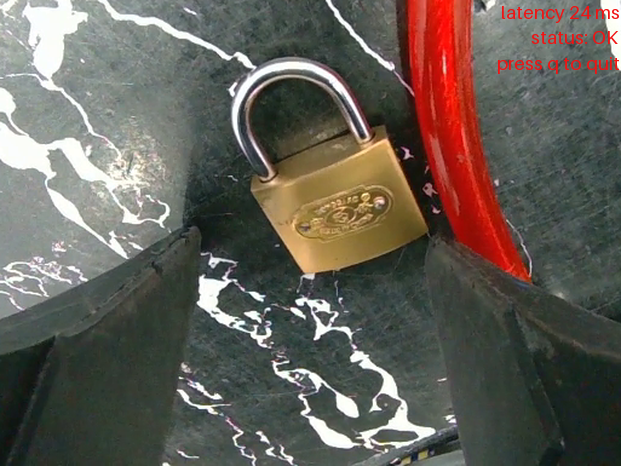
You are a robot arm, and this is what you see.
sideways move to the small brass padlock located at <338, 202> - Right: 0.3 inches.
